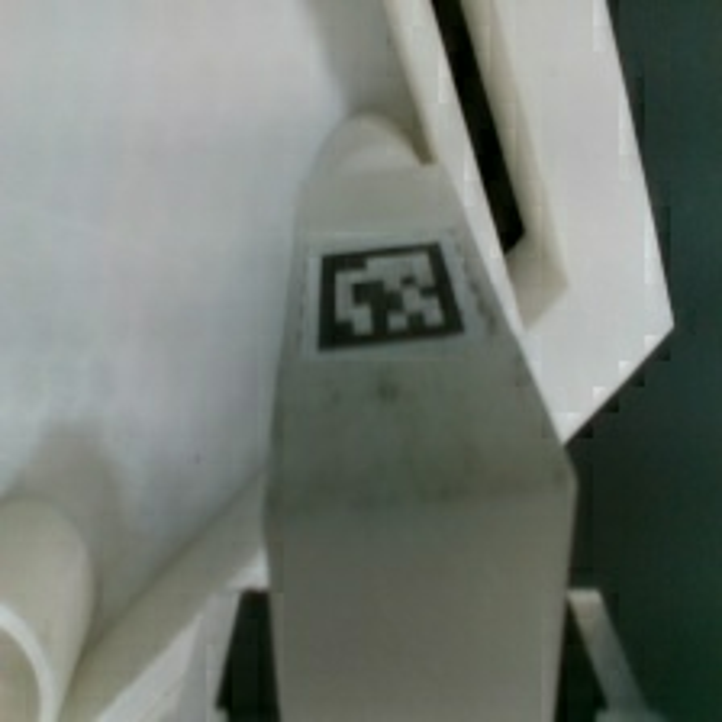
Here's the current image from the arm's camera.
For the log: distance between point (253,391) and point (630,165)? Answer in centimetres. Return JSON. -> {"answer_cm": 9.9}
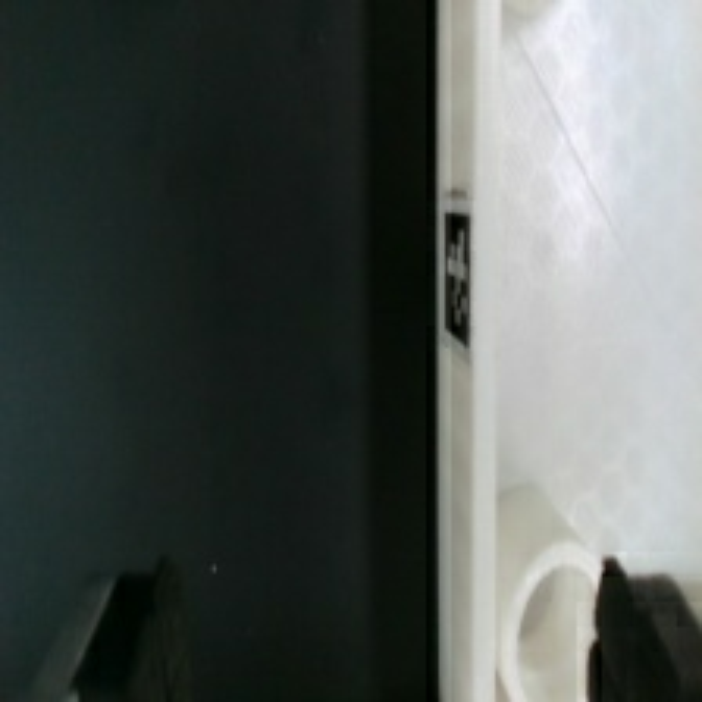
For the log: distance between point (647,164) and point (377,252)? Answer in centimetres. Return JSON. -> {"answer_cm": 8.5}
